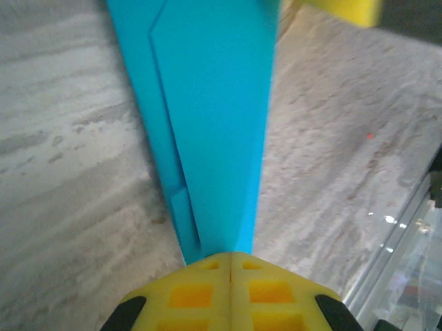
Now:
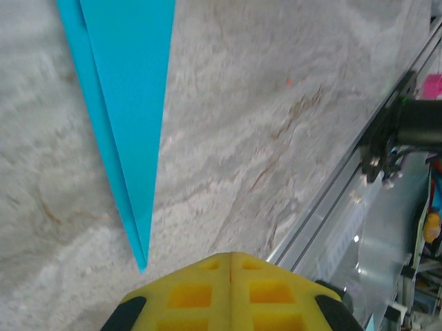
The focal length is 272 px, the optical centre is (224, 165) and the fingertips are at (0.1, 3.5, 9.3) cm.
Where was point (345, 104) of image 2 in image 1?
[422, 134]
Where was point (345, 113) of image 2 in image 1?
[420, 144]
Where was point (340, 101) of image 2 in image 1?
[417, 133]
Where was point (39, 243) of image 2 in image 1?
out of view
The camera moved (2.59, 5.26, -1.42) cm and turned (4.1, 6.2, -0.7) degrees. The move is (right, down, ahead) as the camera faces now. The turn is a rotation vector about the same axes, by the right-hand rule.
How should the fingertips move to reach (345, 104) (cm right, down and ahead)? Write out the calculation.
Same point in image 1: (422, 134)
Lens distortion: small
Corrected for the turn = (422, 134) rotated by (-4.1, -6.2, 0.7) degrees = (379, 157)
Shift in y = 157 - 104 = 53 px
Pixels from centre = 157 - 165 = -8 px
Depth = (focal length * move down - pixels from centre * move ahead) / shift = (272 * 5.26 - (-8) * (-1.42)) / 53 = (1430.72 - 11.36) / 53 = 1419.36 / 53 = 26.8 cm
Right of the camera: about 12.1 cm
Down from the camera: about -6.1 cm
Offset = (right, down, depth) - fingertips = (12.1, -6.1, 26.8) - (0.1, 3.5, 9.3) = (12.0, -9.6, 17.5) cm
Is that point where the fingertips would close? no
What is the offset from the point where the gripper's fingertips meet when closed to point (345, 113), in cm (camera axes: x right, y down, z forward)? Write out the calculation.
Same point in image 1: (420, 144)
Lens distortion: small
Corrected for the turn = (420, 144) rotated by (-4.1, -6.2, 0.7) degrees = (378, 166)
Shift in y = 166 - 113 = 53 px
Pixels from centre = 166 - 165 = 1 px
Depth = (focal length * move down - pixels from centre * move ahead) / shift = (272 * 5.26 - 1 * (-1.42)) / 53 = (1430.72 - (-1.42)) / 53 = 1432.14 / 53 = 27.0 cm
Right of the camera: about 12.1 cm
Down from the camera: about -5.3 cm
Offset = (right, down, depth) - fingertips = (12.1, -5.3, 27.0) - (0.1, 3.5, 9.3) = (12.0, -8.8, 17.7) cm
Is that point where the fingertips would close? no
